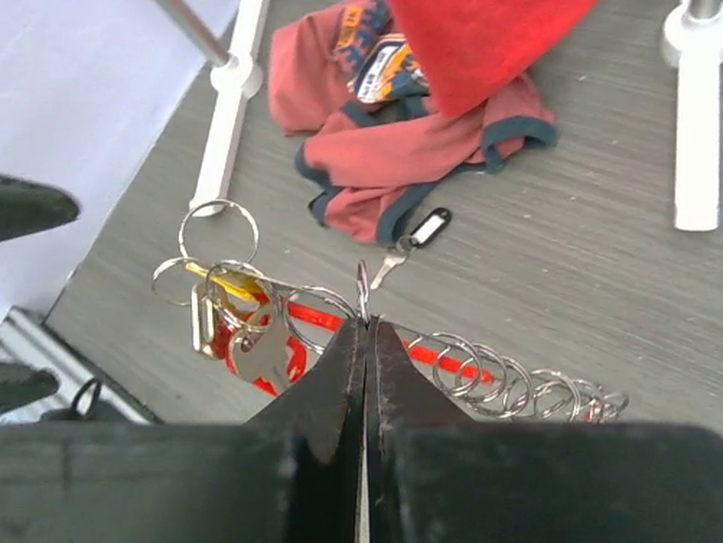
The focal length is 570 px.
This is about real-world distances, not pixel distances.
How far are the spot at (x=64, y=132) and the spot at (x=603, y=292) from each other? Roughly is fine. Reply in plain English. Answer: 64 centimeters
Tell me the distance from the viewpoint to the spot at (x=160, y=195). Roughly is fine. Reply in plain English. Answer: Depth: 70 centimeters.
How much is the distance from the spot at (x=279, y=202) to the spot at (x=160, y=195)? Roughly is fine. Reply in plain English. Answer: About 18 centimeters apart.
